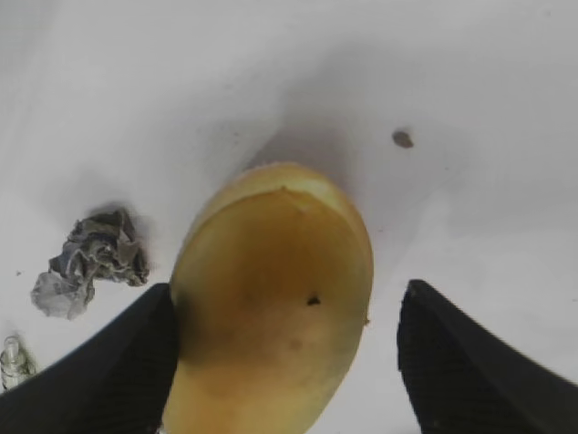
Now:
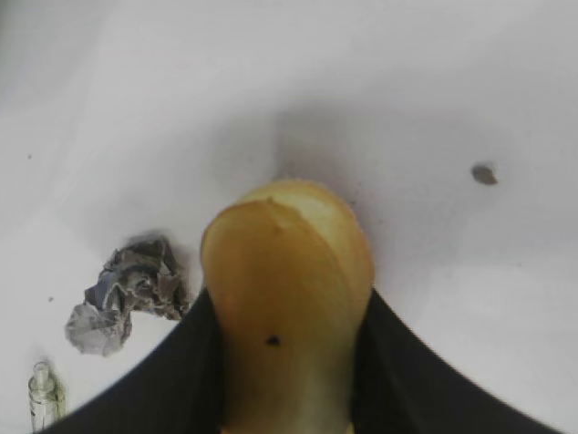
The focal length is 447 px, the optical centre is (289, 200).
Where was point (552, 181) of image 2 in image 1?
[460, 143]
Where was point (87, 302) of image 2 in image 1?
[51, 270]
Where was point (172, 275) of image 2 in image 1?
[131, 242]
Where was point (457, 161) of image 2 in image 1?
[379, 128]
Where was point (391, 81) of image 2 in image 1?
[318, 56]
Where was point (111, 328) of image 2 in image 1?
[75, 293]
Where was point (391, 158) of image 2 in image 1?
[323, 126]
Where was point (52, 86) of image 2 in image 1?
[11, 66]
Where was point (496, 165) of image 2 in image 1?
[412, 130]
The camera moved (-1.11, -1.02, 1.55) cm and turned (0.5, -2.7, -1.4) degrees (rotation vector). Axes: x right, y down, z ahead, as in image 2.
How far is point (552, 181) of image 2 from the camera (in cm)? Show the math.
In image 1: (460, 143)
Lens distortion: small
With the camera's turn undone = (460, 143) rotated by (-0.5, 2.7, 1.4) degrees = (486, 150)
Shift in x = 486 - 552 = -66 px
Pixels from centre = 486 - 289 = 197 px
Depth = (focal length * move right - pixels from centre * move ahead) / shift = (447 * (-1.11) - 197 * 1.55) / (-66) = (-496.17 - 305.35) / (-66) = -801.52 / (-66) = 12.1 cm
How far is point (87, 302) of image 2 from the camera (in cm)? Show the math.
In image 1: (51, 270)
Lens distortion: small
With the camera's turn undone = (51, 270) rotated by (-0.5, 2.7, 1.4) degrees = (75, 267)
Shift in y = 267 - 302 = -35 px
Pixels from centre = 267 - 200 = 67 px
Depth = (focal length * move down - pixels from centre * move ahead) / shift = (447 * (-1.02) - 67 * 1.55) / (-35) = (-455.94 - 103.85) / (-35) = -559.79 / (-35) = 16.0 cm
